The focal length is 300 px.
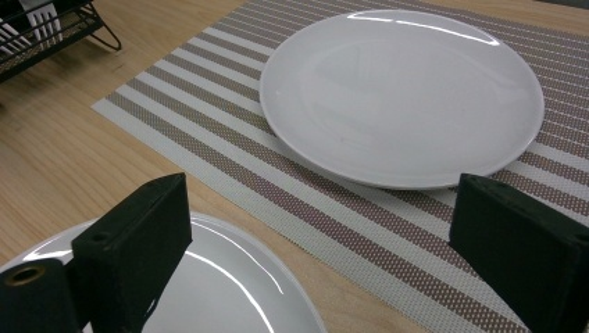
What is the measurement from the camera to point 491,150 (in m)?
0.189

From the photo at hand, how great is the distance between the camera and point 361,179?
0.577 ft

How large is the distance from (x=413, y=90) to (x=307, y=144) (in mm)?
103

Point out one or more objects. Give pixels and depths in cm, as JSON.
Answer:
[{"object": "striped placemat", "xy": [368, 218], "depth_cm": 18.1}]

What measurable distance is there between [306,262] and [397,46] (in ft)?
0.689

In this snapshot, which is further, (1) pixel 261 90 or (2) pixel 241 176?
(1) pixel 261 90

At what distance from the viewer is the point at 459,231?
90mm

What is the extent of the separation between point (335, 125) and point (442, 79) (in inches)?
3.93

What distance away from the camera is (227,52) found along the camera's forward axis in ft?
0.982

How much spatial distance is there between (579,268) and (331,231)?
128mm

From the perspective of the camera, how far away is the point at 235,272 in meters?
0.158

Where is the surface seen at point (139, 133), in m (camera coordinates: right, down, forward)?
(-0.123, -0.026, 0.241)

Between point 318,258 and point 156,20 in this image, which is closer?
point 318,258

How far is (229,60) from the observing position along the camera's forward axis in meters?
0.291

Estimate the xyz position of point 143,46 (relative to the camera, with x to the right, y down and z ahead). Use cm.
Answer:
(-16.0, -12.8, 32.1)

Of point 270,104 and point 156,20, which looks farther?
point 156,20

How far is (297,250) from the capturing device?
0.570ft

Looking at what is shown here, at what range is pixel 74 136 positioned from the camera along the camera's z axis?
24.7cm
